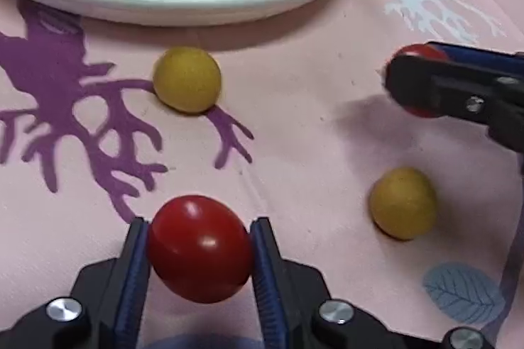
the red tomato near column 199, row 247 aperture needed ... 2.6 centimetres
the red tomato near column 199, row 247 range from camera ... 10.3 centimetres
